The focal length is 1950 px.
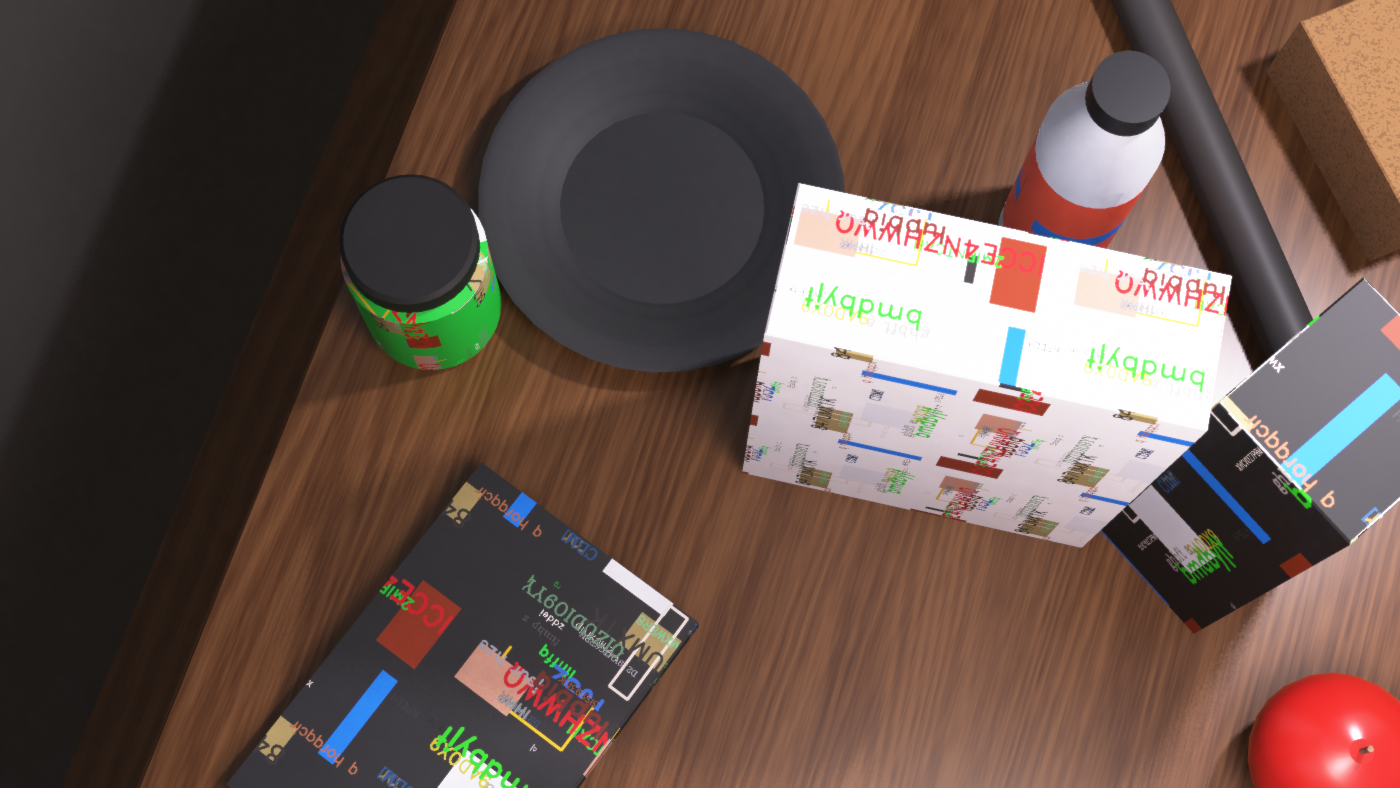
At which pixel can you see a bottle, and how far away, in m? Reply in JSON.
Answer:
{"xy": [1093, 154], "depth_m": 0.769}

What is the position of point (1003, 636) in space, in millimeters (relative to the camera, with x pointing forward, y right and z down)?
(848, 132, 105)

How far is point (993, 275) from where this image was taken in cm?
67.1

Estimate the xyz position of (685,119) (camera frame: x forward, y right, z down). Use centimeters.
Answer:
(90.6, -0.7, -12.8)

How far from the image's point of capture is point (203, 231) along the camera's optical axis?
1355 mm

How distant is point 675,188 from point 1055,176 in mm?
188

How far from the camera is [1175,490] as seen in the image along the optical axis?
75.4 centimetres

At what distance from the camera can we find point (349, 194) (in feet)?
5.113

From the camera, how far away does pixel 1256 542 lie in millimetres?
721

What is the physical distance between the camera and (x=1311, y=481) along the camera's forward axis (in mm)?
659

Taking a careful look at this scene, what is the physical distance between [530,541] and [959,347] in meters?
0.253

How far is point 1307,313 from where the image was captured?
86.6cm

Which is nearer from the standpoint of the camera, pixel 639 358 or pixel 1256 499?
pixel 1256 499

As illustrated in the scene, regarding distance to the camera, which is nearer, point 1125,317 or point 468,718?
point 1125,317

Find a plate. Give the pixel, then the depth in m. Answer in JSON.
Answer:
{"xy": [651, 196], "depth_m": 0.896}

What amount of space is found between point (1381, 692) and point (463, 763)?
0.378 m

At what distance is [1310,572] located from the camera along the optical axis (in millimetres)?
858

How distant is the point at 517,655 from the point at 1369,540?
37.8 cm

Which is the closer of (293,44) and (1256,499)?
(1256,499)
